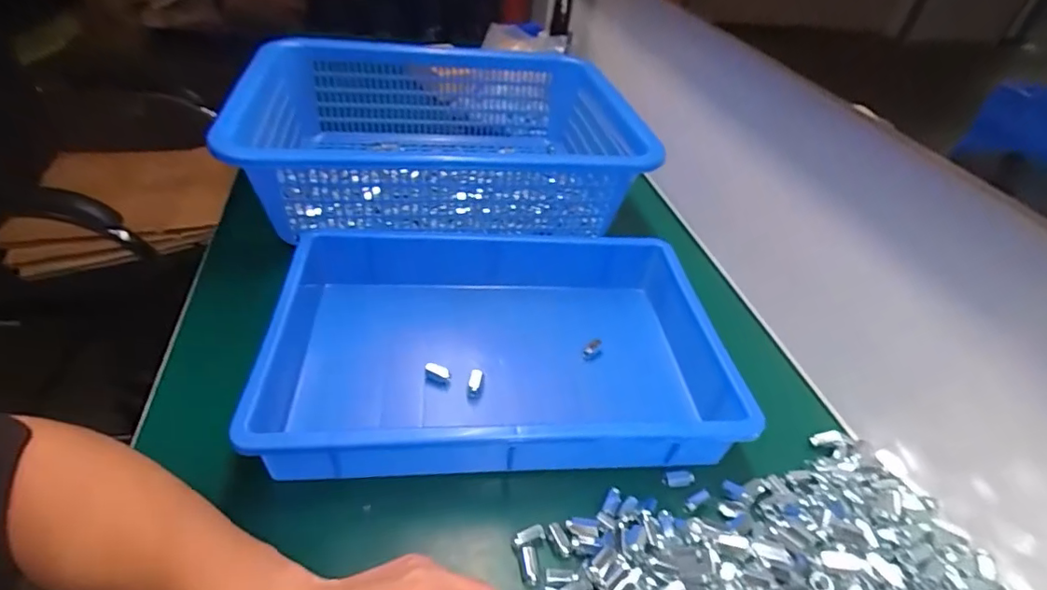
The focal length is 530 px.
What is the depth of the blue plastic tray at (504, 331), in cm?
46.0
